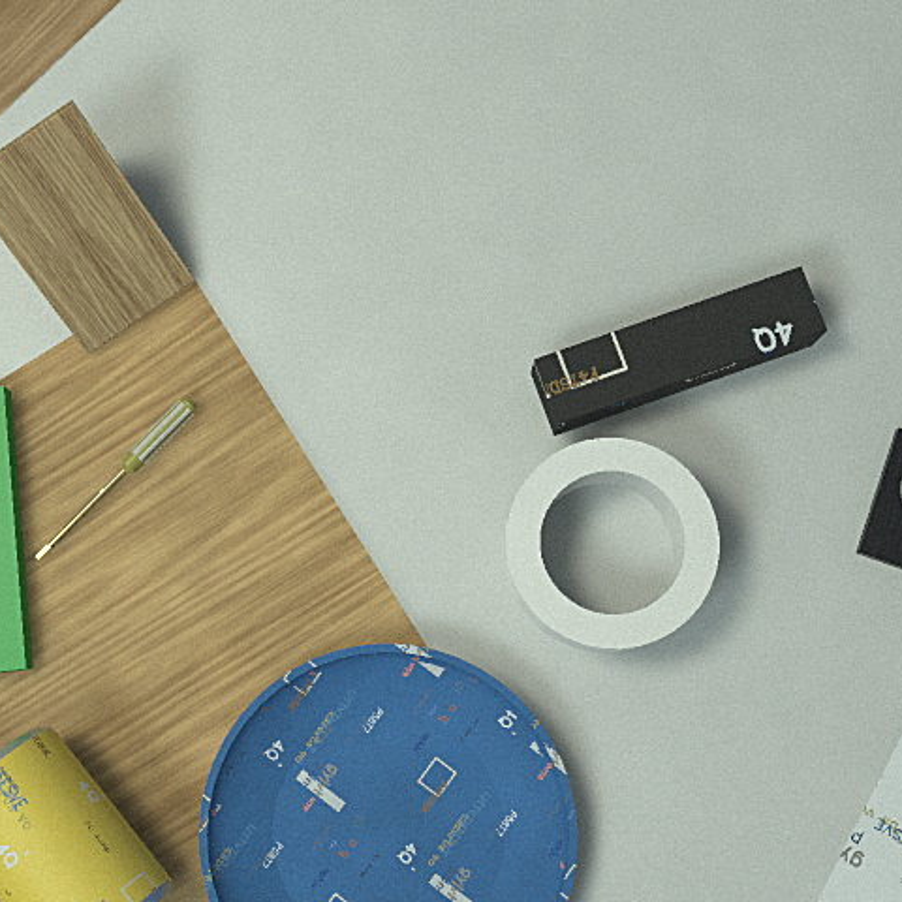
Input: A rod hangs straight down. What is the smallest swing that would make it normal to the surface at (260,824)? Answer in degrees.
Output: 20
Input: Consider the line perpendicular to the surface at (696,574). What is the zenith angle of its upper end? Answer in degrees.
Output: 0
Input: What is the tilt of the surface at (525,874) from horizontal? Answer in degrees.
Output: 23
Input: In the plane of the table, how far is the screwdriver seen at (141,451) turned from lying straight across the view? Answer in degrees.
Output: 46
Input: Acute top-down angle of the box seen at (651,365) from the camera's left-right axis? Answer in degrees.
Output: 20
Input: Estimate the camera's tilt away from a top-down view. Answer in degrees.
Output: 9
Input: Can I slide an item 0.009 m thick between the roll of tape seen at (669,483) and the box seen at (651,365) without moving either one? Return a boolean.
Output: True
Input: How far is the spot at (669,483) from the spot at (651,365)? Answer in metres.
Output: 0.067
